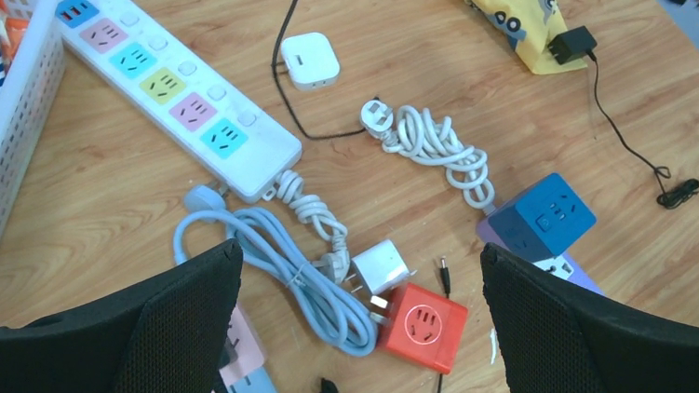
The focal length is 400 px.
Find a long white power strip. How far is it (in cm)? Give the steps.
Pixel: (173, 88)
Endpoints: (147, 115), (196, 56)
Span in the image = √((196 - 147)² + (115 - 56)²) = 77 px
Real span ≈ 8.1 cm
Distance = focal length × real span / span in the image = 400 × 8.1 / 77 = 42.1 cm
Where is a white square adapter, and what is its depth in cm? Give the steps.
Pixel: (311, 60)
Endpoints: (287, 69), (333, 51)
Span in the image = √((333 - 287)² + (69 - 51)²) = 49 px
Real span ≈ 5.8 cm
Distance = focal length × real span / span in the image = 400 × 5.8 / 49 = 47.3 cm
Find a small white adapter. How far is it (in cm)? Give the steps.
Pixel: (383, 266)
Endpoints: (370, 247), (391, 286)
Span in the image = √((391 - 370)² + (286 - 247)²) = 44 px
Real span ≈ 4.1 cm
Distance = focal length × real span / span in the image = 400 × 4.1 / 44 = 37.3 cm
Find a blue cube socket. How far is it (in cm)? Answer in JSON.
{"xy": [544, 216], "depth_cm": 35.5}
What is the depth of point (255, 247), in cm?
38.1
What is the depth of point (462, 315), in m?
0.344
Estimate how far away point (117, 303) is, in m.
0.086
